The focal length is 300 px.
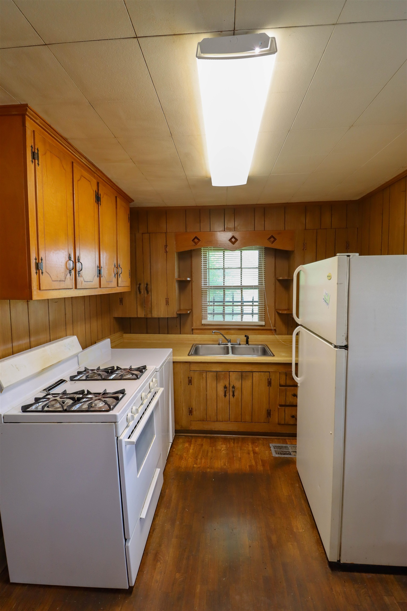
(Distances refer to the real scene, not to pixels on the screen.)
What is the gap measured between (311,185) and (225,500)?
8.79 feet

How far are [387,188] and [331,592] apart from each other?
292 cm

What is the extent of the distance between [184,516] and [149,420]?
742mm

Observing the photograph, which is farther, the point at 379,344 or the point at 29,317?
the point at 29,317

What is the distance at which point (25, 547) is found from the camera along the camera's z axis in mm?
1569

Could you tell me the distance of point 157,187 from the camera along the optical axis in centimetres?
275

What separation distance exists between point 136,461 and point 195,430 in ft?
5.20

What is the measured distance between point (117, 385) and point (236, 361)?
1434 mm

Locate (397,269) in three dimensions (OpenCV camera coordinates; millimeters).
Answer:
(971, -178, 1518)

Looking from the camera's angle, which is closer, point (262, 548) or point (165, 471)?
point (262, 548)

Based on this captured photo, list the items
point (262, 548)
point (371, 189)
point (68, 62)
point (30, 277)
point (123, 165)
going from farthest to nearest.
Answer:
point (371, 189) → point (123, 165) → point (262, 548) → point (30, 277) → point (68, 62)

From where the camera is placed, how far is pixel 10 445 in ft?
4.95

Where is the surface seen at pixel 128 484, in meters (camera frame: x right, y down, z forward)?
(-0.38, 0.91, 1.54)

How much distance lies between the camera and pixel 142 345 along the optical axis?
11.6 feet

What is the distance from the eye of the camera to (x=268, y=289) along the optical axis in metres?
3.63

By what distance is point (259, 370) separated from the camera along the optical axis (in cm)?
306

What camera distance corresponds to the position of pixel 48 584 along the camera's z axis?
1604mm

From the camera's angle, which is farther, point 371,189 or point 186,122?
point 371,189

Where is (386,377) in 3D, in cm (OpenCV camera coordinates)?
(95, 37, 157)

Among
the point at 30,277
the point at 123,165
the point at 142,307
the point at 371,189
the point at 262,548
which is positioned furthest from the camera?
the point at 142,307

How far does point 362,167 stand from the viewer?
2279mm

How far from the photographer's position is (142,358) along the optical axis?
264cm

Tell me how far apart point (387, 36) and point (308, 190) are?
1.87m
